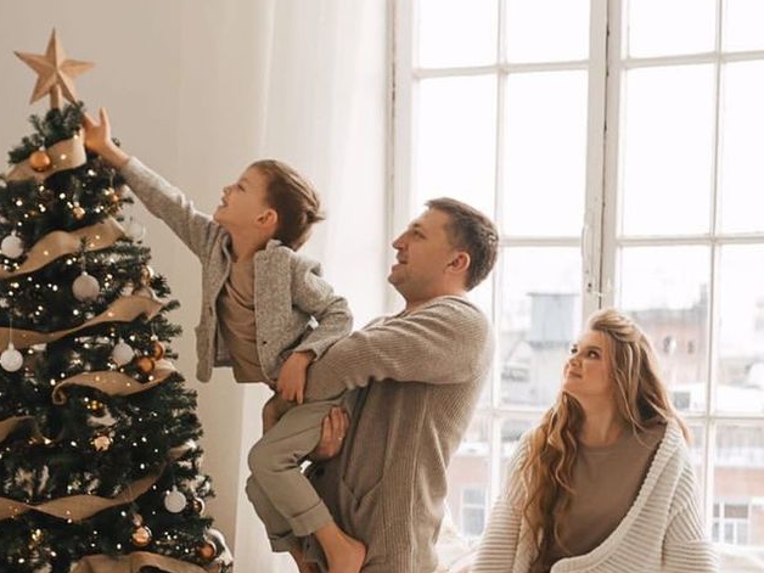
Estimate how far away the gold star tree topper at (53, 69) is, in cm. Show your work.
Edges: (51, 30), (76, 103)
Real span ≈ 14.6 cm
Span in pixels = √((76 - 51)² + (103 - 30)²) = 77 px
Focal length ≈ 1390 px
Depth = focal length × real span / span in pixels = 1390 × 14.6 / 77 = 263.6 cm
